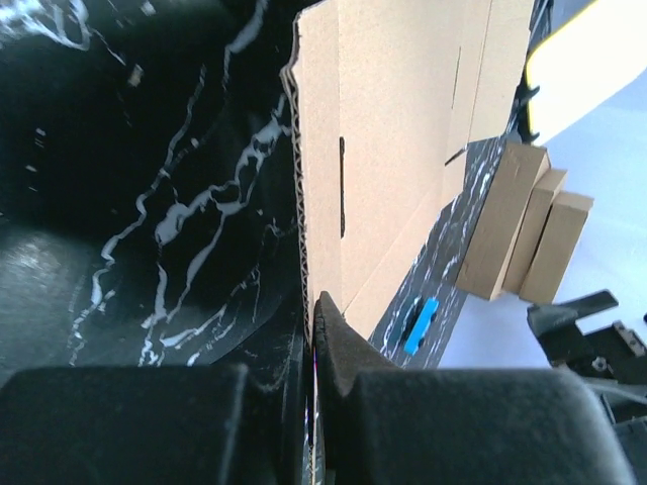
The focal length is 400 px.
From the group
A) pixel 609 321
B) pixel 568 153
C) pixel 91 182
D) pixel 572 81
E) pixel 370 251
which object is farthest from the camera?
pixel 568 153

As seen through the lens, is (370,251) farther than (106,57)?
Yes

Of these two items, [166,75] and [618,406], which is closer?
[166,75]

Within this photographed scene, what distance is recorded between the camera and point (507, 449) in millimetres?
29

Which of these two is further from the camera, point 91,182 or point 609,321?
point 609,321

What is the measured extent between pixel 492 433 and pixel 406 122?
0.908ft

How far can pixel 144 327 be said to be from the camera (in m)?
0.188

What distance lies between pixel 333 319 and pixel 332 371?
34 mm

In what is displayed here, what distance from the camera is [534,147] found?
0.630 m

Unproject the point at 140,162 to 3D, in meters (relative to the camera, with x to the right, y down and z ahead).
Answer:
(-0.071, -0.034, 0.159)

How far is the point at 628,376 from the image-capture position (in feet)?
1.399

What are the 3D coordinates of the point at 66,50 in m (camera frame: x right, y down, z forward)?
(-0.081, -0.063, 0.126)

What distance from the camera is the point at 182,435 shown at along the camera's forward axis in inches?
1.18

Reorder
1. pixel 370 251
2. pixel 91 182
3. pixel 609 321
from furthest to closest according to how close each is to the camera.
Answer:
pixel 609 321
pixel 370 251
pixel 91 182

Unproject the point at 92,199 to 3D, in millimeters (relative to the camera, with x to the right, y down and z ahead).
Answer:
(-85, -17, 149)

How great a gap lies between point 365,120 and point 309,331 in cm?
14.4

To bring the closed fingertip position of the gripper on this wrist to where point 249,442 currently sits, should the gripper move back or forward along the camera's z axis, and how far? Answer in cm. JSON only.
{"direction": "back", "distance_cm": 10.4}

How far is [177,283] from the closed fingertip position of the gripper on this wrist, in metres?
0.081

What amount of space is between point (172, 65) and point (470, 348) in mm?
824

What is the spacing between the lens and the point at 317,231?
12.3 centimetres

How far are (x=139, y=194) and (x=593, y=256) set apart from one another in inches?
34.58

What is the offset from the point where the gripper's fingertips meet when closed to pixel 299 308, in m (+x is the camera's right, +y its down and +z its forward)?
(-0.003, 0.000, -0.031)

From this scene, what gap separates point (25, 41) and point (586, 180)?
96.1 cm

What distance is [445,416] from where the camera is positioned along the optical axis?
0.031m

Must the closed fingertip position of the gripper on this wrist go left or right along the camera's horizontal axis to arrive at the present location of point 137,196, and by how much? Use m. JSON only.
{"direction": "left", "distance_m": 0.072}

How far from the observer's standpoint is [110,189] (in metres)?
0.153

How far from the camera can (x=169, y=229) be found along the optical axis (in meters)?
0.181
